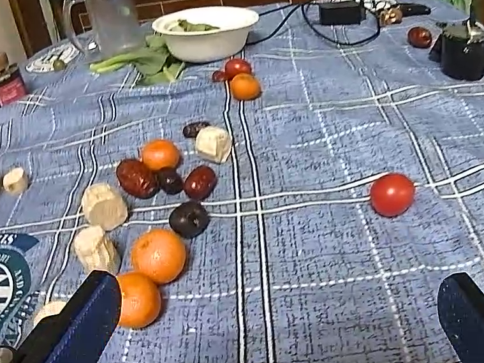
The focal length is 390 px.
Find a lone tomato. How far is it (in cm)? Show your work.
Pixel: (391, 193)
Edge pixels: (372, 208), (411, 181)
Span in the image = √((411 - 372)² + (208 - 181)²) = 47 px
True span ≈ 3.3 cm
Depth = focal length · true span / span in the image = 390 · 3.3 / 47 = 27.4 cm
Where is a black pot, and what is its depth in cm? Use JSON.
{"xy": [463, 50], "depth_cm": 40.2}
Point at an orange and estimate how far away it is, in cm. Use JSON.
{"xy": [137, 298], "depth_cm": 20.4}
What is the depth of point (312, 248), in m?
0.254
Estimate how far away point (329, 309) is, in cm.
21.3
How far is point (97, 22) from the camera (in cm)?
54.3
